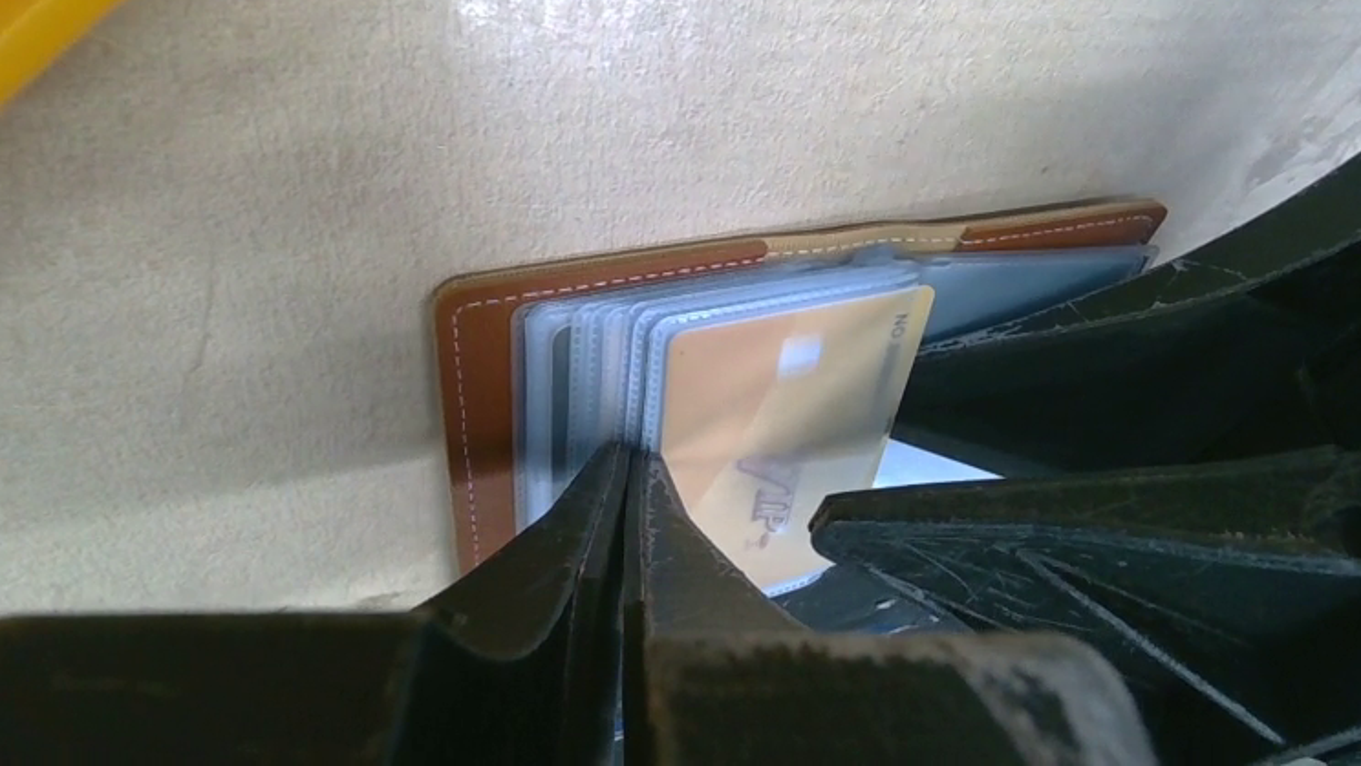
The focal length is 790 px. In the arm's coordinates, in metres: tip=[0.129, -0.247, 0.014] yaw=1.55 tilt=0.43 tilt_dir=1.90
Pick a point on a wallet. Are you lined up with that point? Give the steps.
Wallet: pixel (478, 300)
Spot straight below the gripper: (607, 421)
Offset right in the picture ≈ -0.021 m
Offset up in the picture ≈ 0.040 m
Picture right, in the arm's axes = (cos(yaw), sin(yaw)) = (cos(1.55), sin(1.55)) = (0.021, 1.000)
Picture up, in the arm's axes = (-sin(yaw), cos(yaw)) = (-1.000, 0.021)
Move = offset right × picture right + offset up × picture up = -0.021 × (0.021, 1.000) + 0.040 × (-1.000, 0.021) = (-0.040, -0.020) m
Goal = tip + move = (0.129, -0.247) + (-0.040, -0.020) = (0.089, -0.267) m
Length of the move = √((-0.040)² + (-0.020)²) = 0.045 m
Lined up (within 0.02 m)? 0.045 ≥ 0.02, so no
